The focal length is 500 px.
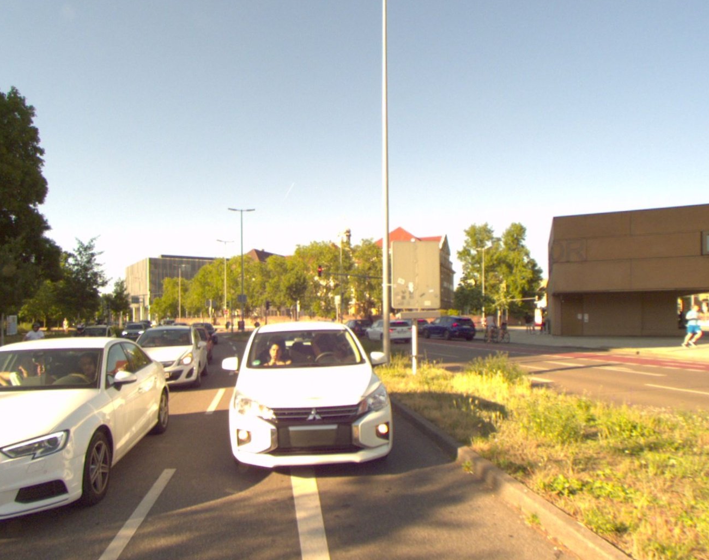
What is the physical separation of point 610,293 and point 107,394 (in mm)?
35610

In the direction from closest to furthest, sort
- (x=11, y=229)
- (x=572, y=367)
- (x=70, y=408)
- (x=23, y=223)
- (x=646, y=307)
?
(x=70, y=408) → (x=572, y=367) → (x=23, y=223) → (x=11, y=229) → (x=646, y=307)

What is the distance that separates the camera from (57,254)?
3248 cm

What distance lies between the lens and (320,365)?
21.0 ft

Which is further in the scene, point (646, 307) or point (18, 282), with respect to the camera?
point (646, 307)

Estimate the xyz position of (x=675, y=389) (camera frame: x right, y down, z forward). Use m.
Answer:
(6.88, 2.44, 11.60)

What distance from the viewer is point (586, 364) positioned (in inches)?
673

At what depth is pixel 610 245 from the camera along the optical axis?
31.8m

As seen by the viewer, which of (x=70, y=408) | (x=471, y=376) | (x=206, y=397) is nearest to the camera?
(x=70, y=408)

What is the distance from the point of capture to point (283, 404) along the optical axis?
4644 mm

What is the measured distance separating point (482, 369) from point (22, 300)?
61.0 feet

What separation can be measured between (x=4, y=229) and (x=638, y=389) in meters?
33.6

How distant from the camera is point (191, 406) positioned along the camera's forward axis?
9.30m

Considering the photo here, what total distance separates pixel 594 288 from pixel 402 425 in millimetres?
28137

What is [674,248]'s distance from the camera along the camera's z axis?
3077 centimetres

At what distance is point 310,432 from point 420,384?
670 centimetres

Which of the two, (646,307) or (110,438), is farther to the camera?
(646,307)

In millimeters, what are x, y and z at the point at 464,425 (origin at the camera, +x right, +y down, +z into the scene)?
(1394, 1918, 6583)

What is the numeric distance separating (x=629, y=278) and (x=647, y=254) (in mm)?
1589

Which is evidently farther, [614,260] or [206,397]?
[614,260]

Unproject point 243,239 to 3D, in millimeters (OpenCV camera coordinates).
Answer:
(-11082, -3849, 47663)

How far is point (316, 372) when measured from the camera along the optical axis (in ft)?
20.7

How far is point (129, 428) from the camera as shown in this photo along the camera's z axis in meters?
4.92
